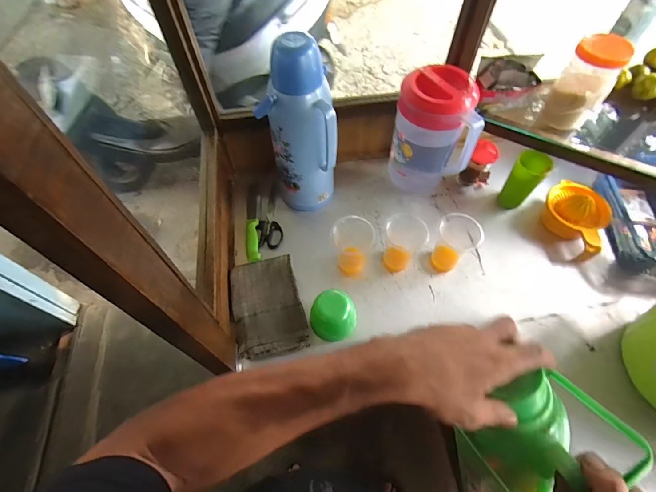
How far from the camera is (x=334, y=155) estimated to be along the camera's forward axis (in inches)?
27.48

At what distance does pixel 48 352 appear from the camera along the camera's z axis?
1.670 metres

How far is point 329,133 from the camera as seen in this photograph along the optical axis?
0.641 metres

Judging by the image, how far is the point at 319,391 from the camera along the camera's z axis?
274 mm

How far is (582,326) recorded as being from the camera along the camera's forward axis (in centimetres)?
72.0

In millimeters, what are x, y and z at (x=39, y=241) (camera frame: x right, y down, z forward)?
(-211, -3, 250)

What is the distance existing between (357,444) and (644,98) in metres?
1.314

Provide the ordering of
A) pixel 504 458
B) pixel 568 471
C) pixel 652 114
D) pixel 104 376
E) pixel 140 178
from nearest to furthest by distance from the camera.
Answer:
1. pixel 568 471
2. pixel 504 458
3. pixel 652 114
4. pixel 104 376
5. pixel 140 178

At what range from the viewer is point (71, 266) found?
284 mm

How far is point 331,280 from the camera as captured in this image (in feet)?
2.501

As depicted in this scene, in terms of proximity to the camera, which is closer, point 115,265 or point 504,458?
point 115,265

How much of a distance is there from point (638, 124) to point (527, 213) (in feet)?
1.460

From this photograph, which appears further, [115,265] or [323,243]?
[323,243]

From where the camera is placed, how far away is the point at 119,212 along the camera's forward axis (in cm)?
29.9

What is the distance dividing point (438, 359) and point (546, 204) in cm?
72.4

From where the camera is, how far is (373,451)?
126.7 centimetres

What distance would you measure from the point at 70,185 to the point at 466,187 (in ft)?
2.858

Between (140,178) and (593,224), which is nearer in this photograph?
(593,224)

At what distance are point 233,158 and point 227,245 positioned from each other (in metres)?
0.240

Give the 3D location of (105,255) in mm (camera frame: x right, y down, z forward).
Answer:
(-175, 8, 269)

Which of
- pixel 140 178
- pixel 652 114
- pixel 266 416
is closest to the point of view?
pixel 266 416

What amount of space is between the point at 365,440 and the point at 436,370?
1.146 metres

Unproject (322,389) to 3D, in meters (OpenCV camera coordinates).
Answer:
(-0.004, 0.115, 0.275)
